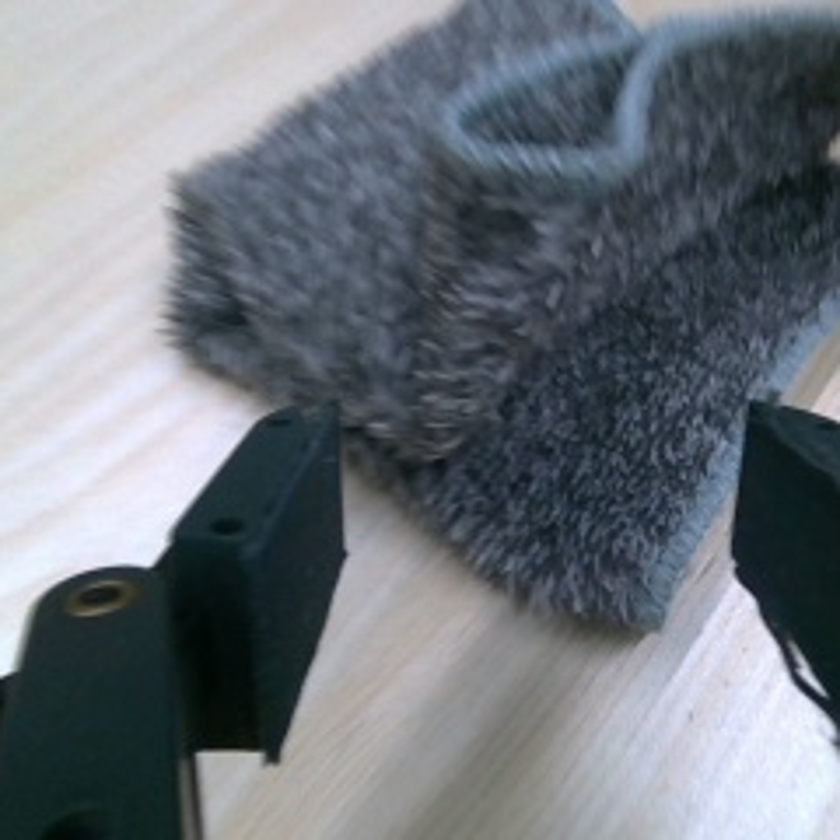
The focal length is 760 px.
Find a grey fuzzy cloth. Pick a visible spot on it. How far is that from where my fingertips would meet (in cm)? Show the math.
Where the fingertips would meet: at (540, 470), depth ≈ 11.4 cm
Grey fuzzy cloth: at (533, 250), depth ≈ 12.6 cm
Ahead = object depth - fingertip depth = 12.6 - 11.4 = 1.2 cm
Right of the fingertips ≈ 0.0 cm
Down from the fingertips ≈ -3.6 cm
Total distance = √(ahead² + right² + down²) = √(1.2² + 0.0² + (-3.6)²) = 3.8 cm
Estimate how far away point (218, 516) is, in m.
0.07
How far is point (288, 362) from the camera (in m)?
0.15
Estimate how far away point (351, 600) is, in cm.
14.8
